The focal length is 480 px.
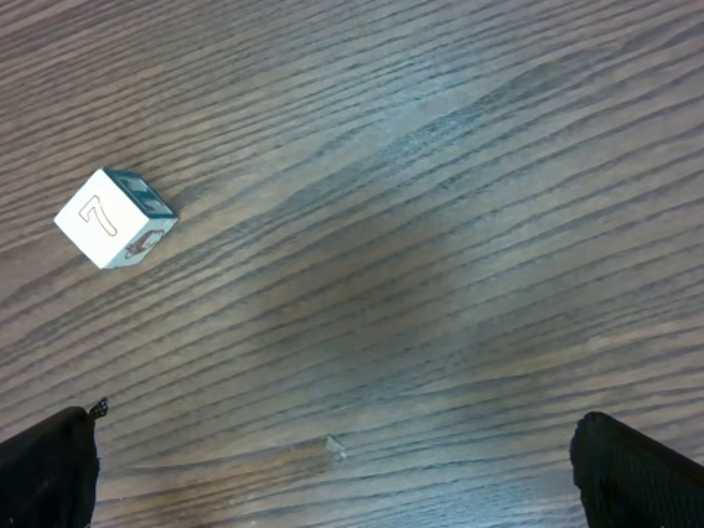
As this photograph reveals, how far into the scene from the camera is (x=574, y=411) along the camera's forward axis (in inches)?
8.30

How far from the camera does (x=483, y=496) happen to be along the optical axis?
0.716ft

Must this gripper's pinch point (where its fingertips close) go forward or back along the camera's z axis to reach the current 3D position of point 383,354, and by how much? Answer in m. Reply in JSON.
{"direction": "forward", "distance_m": 0.120}

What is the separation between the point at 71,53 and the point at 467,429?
0.248 m

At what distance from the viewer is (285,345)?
0.219 m

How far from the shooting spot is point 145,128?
21.4 centimetres

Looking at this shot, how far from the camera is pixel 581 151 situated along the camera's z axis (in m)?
0.199

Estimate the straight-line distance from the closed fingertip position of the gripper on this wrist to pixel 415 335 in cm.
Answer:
12.2

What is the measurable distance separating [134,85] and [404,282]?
5.91 inches

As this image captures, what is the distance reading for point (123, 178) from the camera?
19.9cm

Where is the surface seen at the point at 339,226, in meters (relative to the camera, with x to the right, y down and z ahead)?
(-0.006, -0.017, 0.211)

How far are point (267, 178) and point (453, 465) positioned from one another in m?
0.155

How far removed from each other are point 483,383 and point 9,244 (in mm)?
232

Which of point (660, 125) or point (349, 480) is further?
point (349, 480)

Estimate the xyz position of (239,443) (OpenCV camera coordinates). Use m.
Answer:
(-0.053, 0.085, 0.225)

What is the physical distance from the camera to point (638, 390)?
20.7 centimetres

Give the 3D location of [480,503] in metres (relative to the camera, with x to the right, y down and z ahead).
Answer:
(0.059, 0.110, 0.219)

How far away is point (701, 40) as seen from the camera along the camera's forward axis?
0.626 feet

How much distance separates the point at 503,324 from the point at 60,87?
0.228 m

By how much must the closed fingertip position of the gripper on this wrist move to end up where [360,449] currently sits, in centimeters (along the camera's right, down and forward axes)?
(0.5, 5.2, 12.6)

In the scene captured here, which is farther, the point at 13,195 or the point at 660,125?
the point at 13,195

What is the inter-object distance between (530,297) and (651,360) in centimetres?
5.9

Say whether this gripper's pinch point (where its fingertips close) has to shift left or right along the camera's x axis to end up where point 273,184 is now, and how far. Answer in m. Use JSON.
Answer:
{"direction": "left", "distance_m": 0.034}

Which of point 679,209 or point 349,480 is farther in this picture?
point 349,480

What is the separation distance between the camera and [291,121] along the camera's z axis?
0.683 ft
